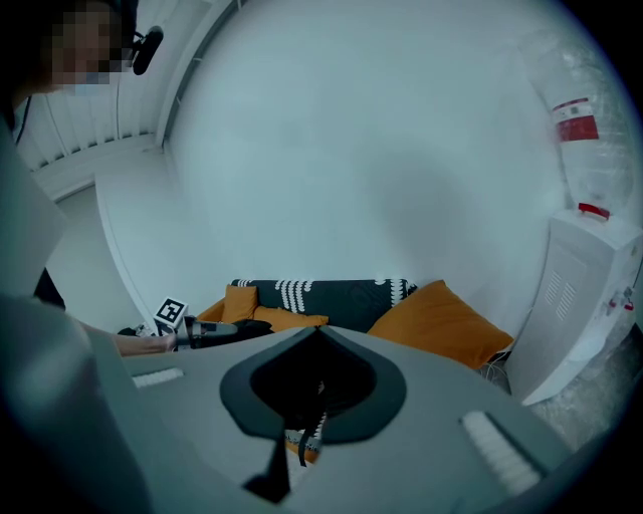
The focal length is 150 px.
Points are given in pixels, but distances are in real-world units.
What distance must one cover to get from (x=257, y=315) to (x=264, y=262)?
0.404m

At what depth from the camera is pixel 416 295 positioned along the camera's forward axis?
0.453 metres

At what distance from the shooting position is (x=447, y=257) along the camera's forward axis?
1.469ft

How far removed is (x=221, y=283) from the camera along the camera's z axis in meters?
1.609

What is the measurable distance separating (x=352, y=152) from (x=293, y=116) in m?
0.317

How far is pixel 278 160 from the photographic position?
64.0 cm

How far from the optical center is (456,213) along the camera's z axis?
1.257ft

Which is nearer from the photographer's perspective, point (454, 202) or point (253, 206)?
point (454, 202)

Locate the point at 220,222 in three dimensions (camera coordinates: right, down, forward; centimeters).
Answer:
(-80.2, -27.2, 111.2)

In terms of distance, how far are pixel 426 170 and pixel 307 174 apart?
44.9cm

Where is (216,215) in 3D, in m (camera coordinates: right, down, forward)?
(-0.849, -0.335, 1.114)

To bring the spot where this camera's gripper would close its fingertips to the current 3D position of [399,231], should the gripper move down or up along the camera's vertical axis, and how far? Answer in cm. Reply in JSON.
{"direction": "up", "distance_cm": 14.0}

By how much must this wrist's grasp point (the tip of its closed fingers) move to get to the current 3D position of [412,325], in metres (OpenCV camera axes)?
(0.257, 0.134, 0.238)

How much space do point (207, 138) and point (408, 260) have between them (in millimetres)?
1527

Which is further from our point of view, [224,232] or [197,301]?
[197,301]

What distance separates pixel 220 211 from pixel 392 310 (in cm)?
130.1

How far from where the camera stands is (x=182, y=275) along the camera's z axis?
1.440 metres

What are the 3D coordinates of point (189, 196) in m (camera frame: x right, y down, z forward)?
(-1.416, -0.651, 1.315)

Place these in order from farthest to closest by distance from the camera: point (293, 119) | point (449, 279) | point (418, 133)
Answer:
1. point (293, 119)
2. point (449, 279)
3. point (418, 133)

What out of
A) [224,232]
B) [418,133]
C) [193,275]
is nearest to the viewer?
[418,133]

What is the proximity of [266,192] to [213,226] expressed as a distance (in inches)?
32.05

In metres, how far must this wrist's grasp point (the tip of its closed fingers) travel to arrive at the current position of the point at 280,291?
0.897

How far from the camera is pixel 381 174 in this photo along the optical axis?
0.463m

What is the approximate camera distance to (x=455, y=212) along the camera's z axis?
0.383 meters

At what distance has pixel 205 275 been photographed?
5.387ft

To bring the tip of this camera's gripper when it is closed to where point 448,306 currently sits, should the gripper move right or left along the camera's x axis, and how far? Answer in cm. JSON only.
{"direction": "right", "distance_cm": 33.7}
